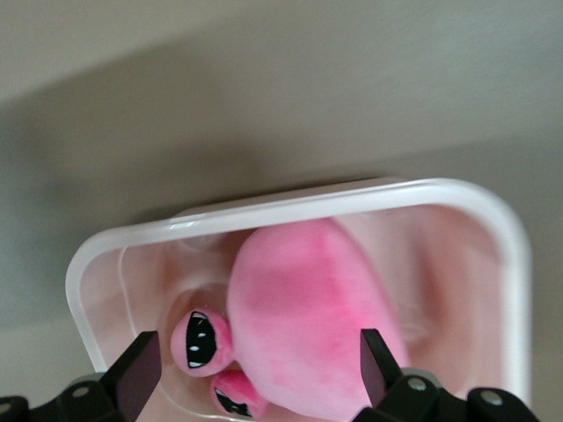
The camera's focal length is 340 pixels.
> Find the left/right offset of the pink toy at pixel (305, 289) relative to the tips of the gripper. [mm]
29 millimeters right
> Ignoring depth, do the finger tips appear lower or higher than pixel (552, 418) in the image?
Higher
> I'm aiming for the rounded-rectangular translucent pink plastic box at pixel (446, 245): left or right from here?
Right
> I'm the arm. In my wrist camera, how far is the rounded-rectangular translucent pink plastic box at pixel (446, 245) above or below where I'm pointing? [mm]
8 millimeters up
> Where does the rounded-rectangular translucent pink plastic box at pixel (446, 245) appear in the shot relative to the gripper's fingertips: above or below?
Above
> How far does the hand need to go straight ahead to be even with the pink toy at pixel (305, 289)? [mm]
101 millimeters
